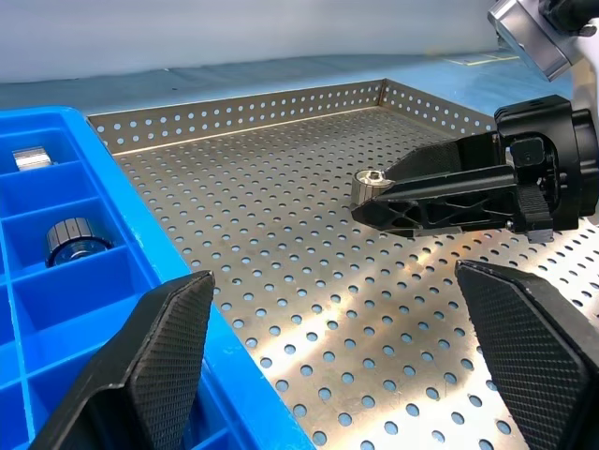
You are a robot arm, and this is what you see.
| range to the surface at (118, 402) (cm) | 5.9 |
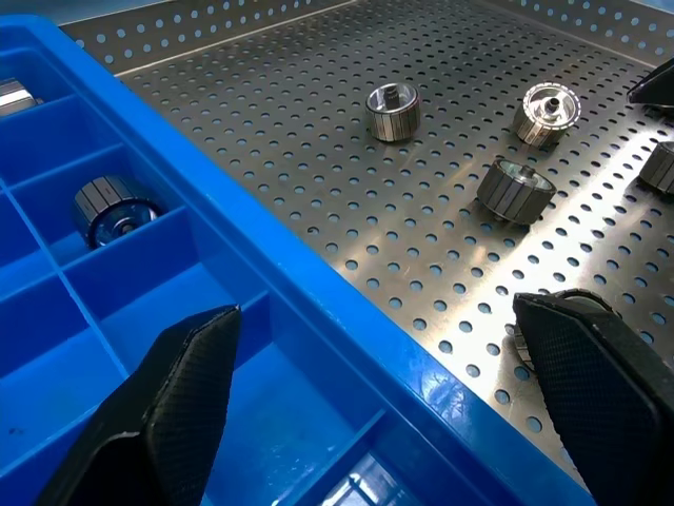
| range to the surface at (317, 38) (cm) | 38.2 |
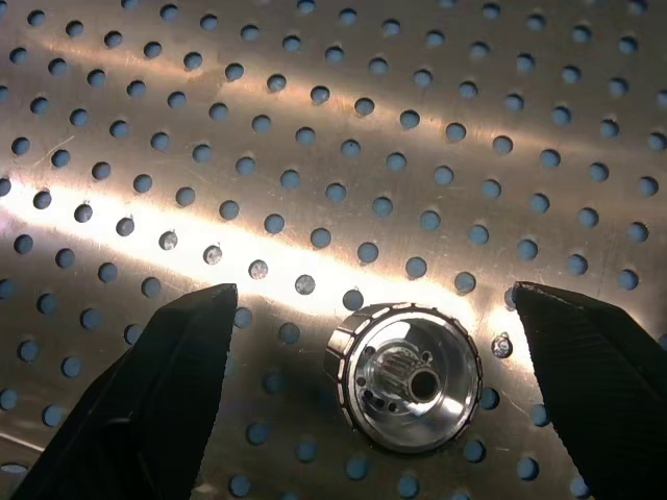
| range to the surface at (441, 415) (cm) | 10.7 |
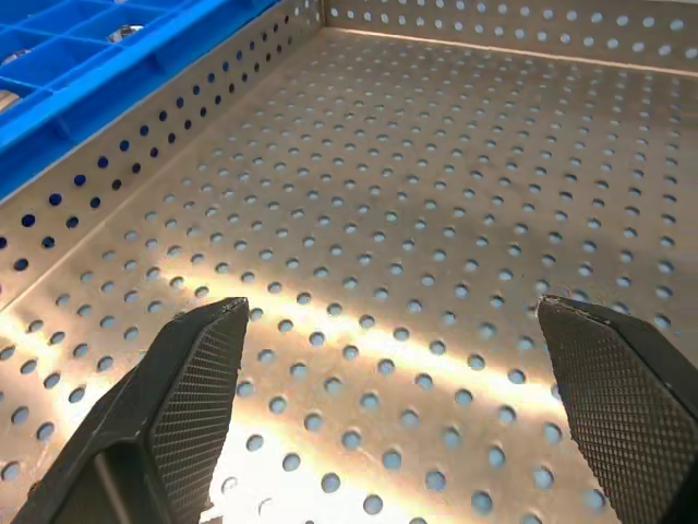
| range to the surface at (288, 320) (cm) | 23.0 |
